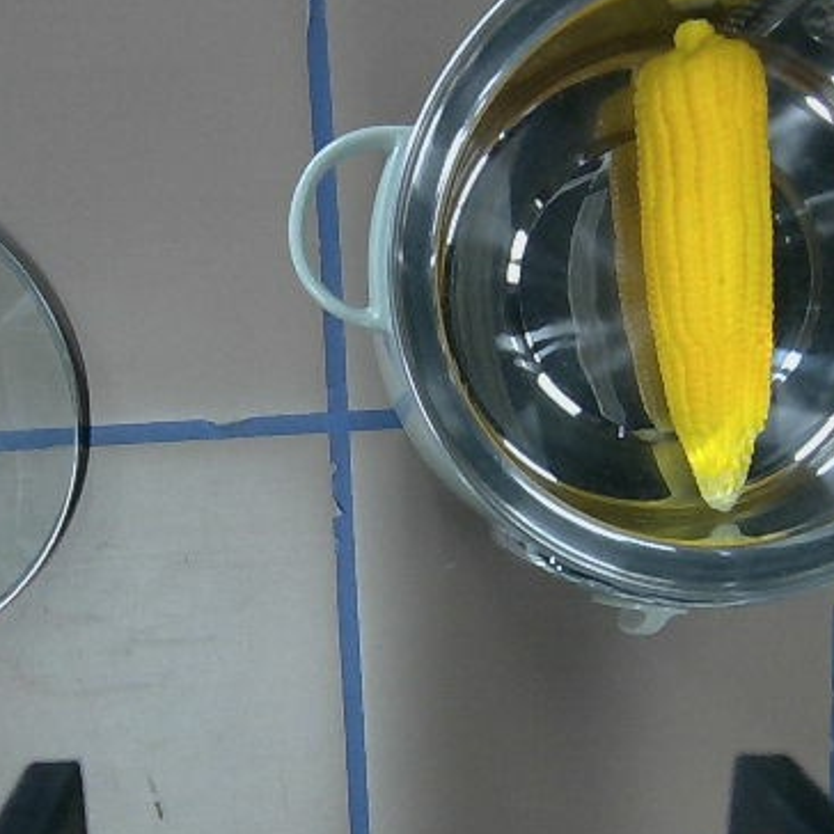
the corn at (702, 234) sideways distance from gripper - Right: 12.2 cm
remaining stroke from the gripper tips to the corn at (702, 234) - 26.8 cm
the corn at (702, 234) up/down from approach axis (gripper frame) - Up: 9.6 cm
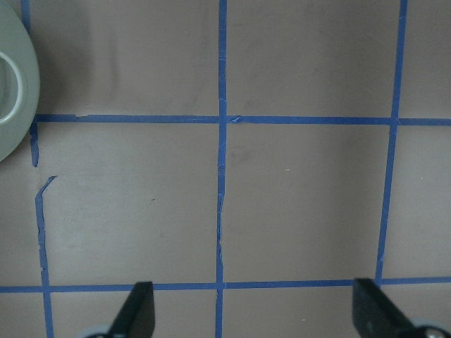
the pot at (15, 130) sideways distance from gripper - Left: 25.6 cm
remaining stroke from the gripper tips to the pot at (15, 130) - 22.0 cm
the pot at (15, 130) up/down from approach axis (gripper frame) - Up: 8.0 cm
